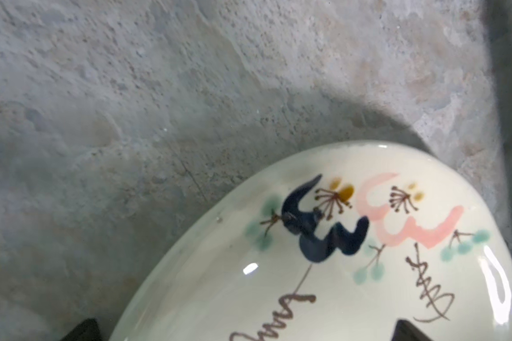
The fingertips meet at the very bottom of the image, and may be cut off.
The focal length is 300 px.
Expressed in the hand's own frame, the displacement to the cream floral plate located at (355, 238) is five centimetres to the right, one centimetre up and four centimetres forward.
